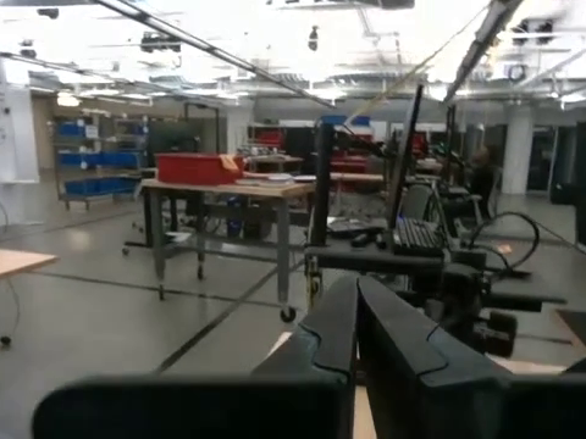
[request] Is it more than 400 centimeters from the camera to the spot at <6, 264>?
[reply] no
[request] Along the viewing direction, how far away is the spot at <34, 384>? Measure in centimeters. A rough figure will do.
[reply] 216 centimeters
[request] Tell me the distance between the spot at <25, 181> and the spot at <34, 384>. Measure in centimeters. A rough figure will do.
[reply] 398 centimeters
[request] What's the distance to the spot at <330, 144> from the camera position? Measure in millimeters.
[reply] 1248 millimeters
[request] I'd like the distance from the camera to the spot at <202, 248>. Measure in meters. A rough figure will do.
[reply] 3.56 meters
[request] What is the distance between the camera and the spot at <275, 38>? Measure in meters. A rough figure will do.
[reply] 4.93 meters
